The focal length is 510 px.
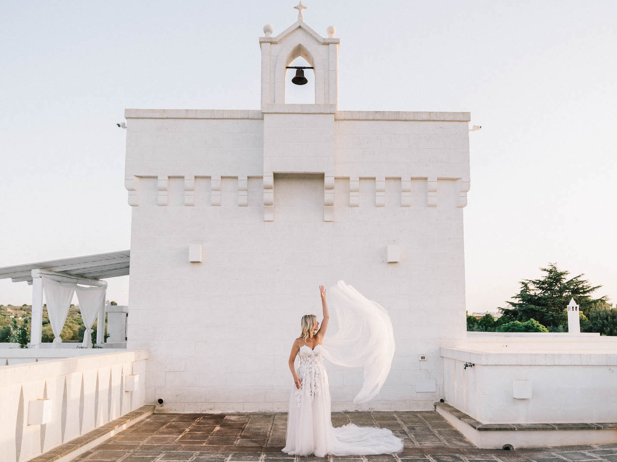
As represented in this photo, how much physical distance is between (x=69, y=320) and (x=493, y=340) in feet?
94.2

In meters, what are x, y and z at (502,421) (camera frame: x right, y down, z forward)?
(2.32, 2.28, 6.08)

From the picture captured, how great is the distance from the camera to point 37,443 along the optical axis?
15.9 ft

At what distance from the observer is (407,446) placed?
5874mm

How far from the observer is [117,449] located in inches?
222

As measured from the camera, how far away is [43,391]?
501cm

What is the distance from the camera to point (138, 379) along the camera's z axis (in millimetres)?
7667

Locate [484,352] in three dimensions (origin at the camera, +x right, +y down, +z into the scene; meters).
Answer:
(2.44, 1.68, 7.06)

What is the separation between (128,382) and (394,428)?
3.74 metres

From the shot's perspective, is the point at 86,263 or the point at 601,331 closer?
the point at 86,263

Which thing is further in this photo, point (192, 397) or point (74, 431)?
point (192, 397)

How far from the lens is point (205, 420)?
294 inches

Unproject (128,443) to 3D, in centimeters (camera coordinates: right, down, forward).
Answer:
(-206, 245, 595)

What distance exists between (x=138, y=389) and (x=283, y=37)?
19.8 feet

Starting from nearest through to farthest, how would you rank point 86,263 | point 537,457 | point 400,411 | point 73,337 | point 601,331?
point 537,457 < point 400,411 < point 86,263 < point 73,337 < point 601,331

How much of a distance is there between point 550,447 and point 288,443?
2.98 metres

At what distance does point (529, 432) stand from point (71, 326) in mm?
27477

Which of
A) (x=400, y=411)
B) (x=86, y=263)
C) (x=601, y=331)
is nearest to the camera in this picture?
(x=400, y=411)

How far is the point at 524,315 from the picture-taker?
3758 centimetres

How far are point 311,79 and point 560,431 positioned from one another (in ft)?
21.0

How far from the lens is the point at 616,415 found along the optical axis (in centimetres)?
615

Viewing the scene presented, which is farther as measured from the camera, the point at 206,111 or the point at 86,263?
the point at 86,263

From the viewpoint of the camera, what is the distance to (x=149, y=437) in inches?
247
